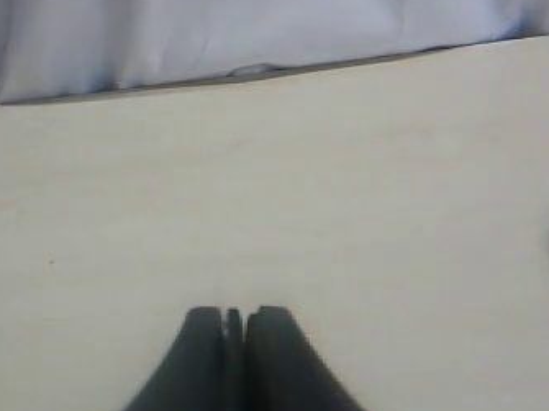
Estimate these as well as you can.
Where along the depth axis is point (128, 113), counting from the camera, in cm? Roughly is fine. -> 64 centimeters
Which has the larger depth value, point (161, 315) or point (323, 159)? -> point (323, 159)
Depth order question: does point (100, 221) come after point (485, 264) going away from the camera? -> yes
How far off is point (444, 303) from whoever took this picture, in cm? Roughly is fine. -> 42 centimeters
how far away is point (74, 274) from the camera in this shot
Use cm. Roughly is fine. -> 47 centimeters
